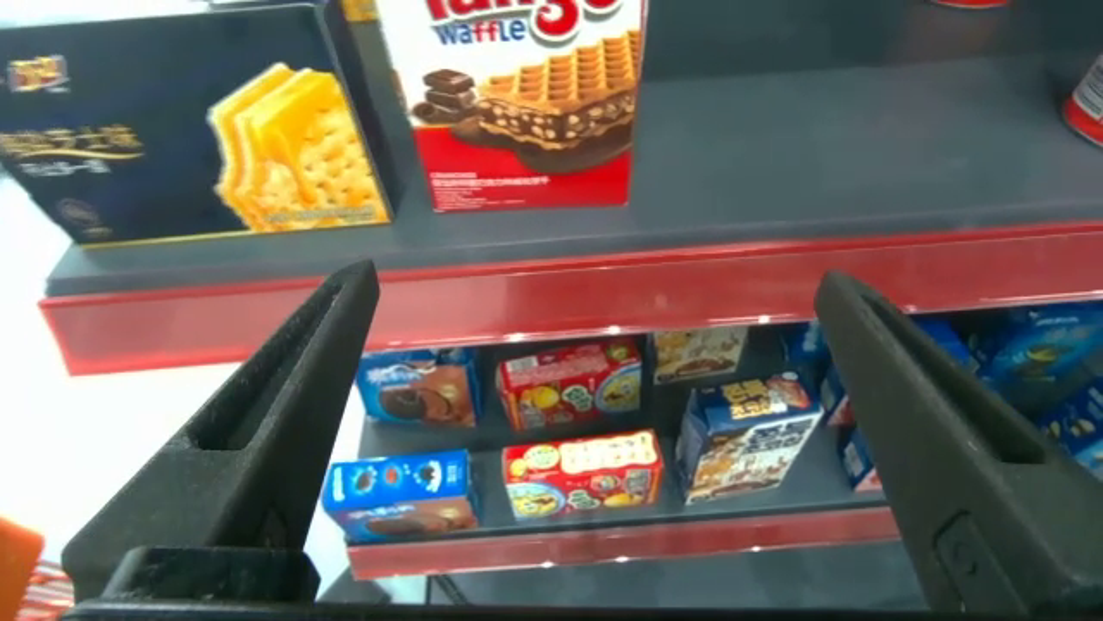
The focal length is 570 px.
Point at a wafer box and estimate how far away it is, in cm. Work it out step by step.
Position in the image: (524, 95)
Endpoints: (404, 106), (635, 106)
Apparent size = 635 − 404 = 231 px
Actual size ≈ 9.3 cm
Depth = focal length × actual size / apparent size = 570 × 9.3 / 231 = 22.9 cm
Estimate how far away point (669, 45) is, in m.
0.354
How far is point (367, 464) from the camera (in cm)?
50.2
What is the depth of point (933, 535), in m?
0.088
